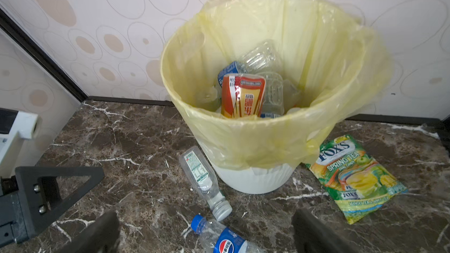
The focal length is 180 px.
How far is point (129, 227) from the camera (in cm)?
43.0
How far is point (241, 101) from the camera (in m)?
0.260
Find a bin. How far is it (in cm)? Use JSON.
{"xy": [335, 58], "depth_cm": 25.9}
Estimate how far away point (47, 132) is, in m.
0.692
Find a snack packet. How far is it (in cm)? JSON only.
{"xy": [357, 181], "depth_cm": 35.8}
